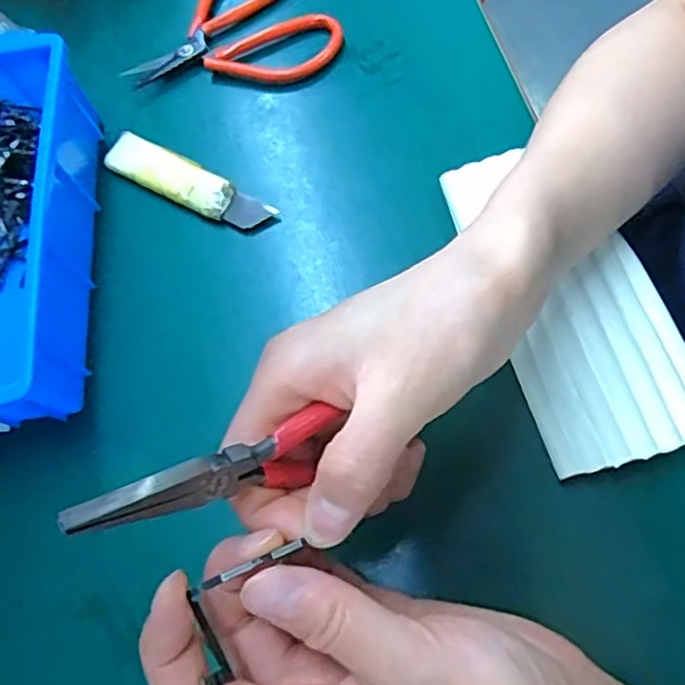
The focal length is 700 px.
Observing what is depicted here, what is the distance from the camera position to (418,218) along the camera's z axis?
0.374m

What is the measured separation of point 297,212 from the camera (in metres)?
0.381

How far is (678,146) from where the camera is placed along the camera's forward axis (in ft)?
1.098

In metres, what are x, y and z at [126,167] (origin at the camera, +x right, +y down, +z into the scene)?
(-0.122, -0.101, 0.394)

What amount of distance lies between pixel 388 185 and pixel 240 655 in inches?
9.56

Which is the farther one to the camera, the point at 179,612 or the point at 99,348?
the point at 99,348

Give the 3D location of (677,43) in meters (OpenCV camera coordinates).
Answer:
(0.174, -0.155, 0.335)

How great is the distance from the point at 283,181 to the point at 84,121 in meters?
0.125

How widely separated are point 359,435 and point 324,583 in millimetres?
45

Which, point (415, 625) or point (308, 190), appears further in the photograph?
point (308, 190)

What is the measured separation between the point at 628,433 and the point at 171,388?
0.220 metres

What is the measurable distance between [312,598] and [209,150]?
26.7 cm

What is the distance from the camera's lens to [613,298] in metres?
0.327

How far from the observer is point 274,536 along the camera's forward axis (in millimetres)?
228

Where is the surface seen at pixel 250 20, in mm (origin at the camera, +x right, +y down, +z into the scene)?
(-58, -206, 426)

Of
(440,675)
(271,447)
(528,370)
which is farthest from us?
(528,370)

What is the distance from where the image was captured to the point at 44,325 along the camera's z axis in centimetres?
32.7

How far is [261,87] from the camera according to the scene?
0.413 meters

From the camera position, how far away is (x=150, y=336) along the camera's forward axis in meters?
0.373

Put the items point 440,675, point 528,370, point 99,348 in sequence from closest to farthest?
point 440,675, point 528,370, point 99,348

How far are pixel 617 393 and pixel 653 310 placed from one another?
45 millimetres

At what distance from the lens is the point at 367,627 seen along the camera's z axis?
21.7cm

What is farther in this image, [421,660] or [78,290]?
[78,290]
